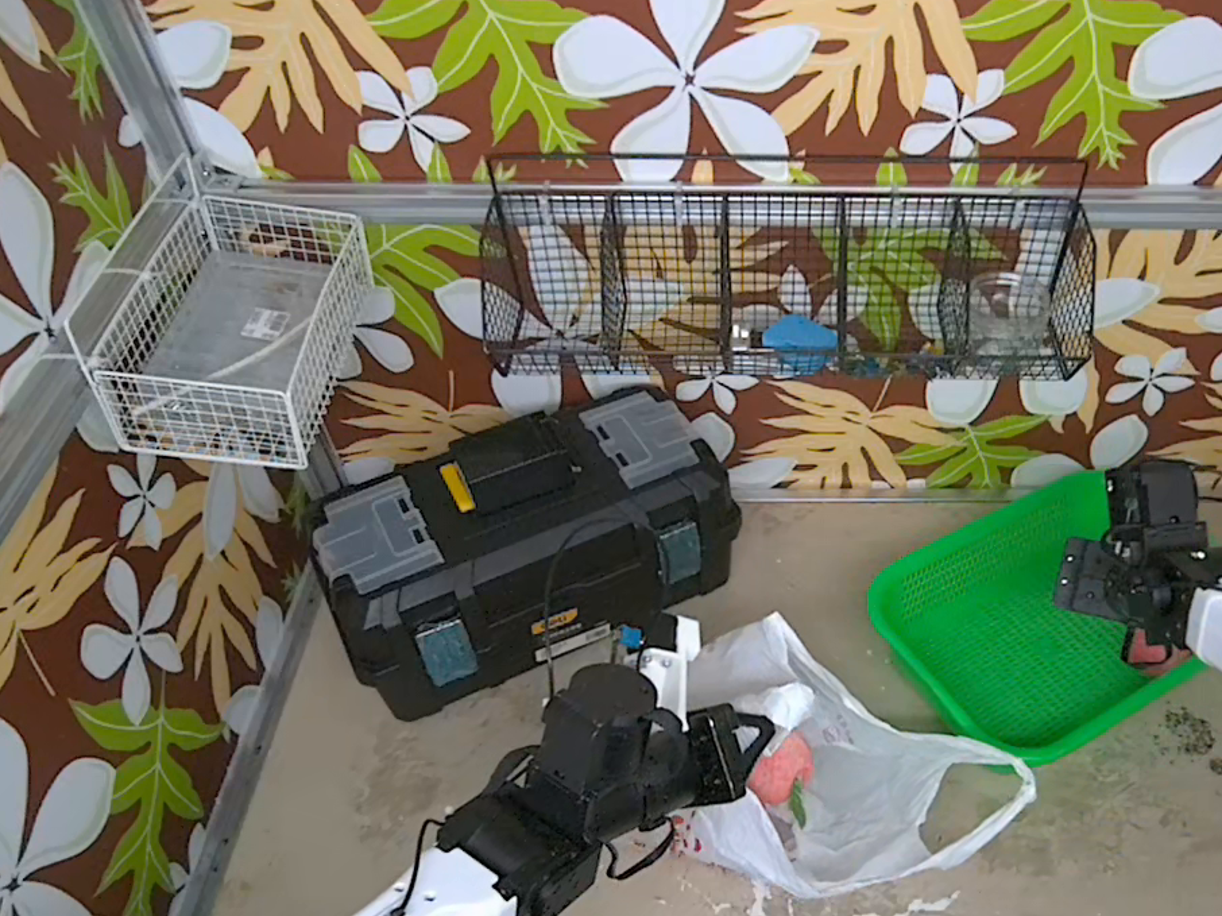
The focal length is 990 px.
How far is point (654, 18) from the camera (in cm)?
83.5
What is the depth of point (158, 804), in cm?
90.9
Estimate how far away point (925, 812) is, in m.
0.872
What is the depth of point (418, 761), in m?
1.001
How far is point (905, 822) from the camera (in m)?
0.874
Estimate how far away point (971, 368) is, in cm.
95.0
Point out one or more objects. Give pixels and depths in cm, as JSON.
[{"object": "blue object in rear basket", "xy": [801, 343], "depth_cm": 96.1}, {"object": "black tool case", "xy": [447, 580], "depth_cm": 92.0}, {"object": "black wire basket", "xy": [680, 266], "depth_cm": 99.5}]
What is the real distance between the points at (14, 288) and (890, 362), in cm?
71.7
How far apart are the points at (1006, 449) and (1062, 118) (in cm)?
40.6
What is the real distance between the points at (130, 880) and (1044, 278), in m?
1.023
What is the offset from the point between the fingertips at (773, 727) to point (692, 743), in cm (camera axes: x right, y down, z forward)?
-5.9, 0.0, -8.5
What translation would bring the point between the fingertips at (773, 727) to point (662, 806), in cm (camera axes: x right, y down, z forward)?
-7.8, 3.9, -10.9
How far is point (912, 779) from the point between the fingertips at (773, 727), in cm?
17.1
